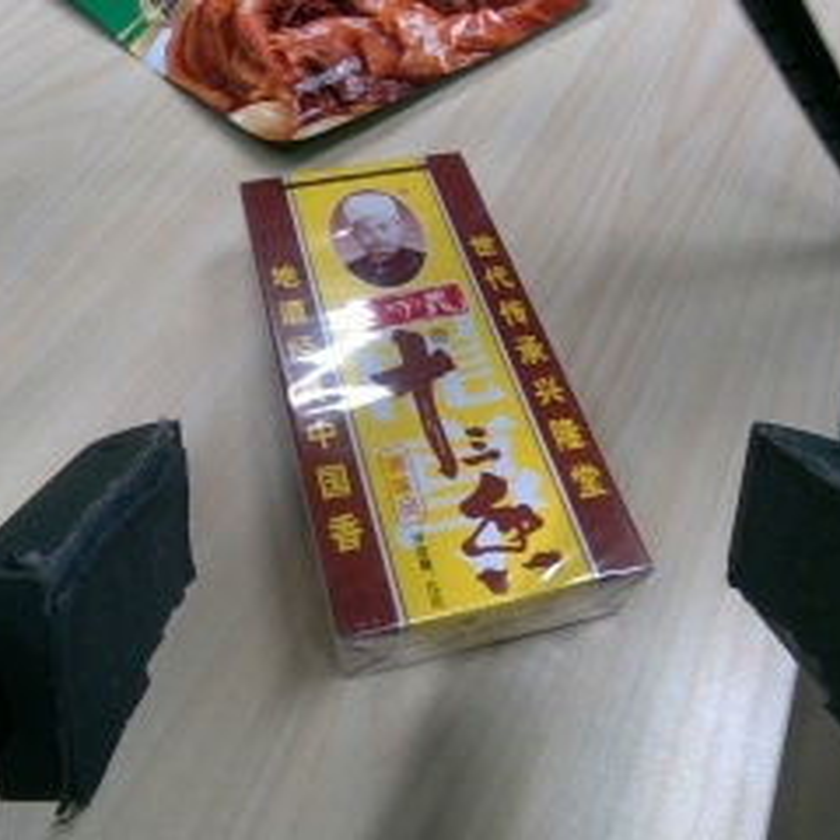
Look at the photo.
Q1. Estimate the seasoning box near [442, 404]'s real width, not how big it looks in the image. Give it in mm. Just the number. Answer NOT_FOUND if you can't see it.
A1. 57

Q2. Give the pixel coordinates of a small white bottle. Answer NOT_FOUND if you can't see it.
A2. NOT_FOUND

